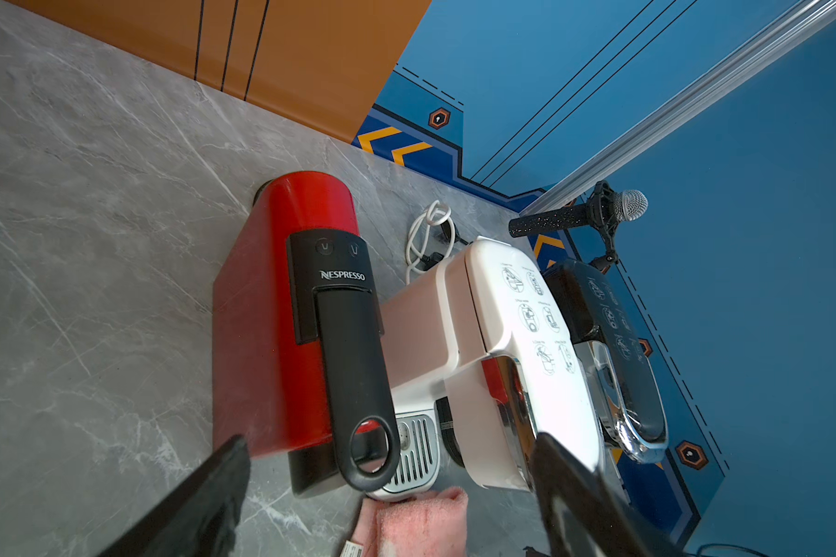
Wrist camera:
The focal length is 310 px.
the pink cloth at pixel 419,527 height off gripper centerline, wrist view (centimetres; count up as positive): -28.2
the pink cloth at pixel 419,527 depth along approach from the fingertips (centimetres): 11.7
the pink cloth at pixel 419,527 offset from gripper (L/R) (centimetres; use signs: + is right): +2.9
the red coffee machine at pixel 302,389 L/R of the jaws: left
